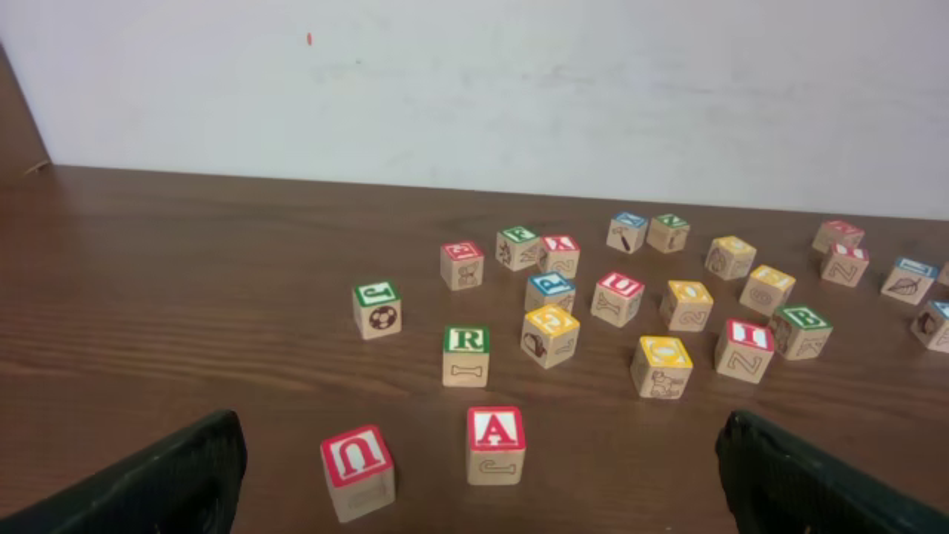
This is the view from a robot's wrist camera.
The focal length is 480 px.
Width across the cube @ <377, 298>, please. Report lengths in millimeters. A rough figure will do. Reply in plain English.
I'd say 34 mm.
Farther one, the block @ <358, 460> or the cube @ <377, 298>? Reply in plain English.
The cube is more distant.
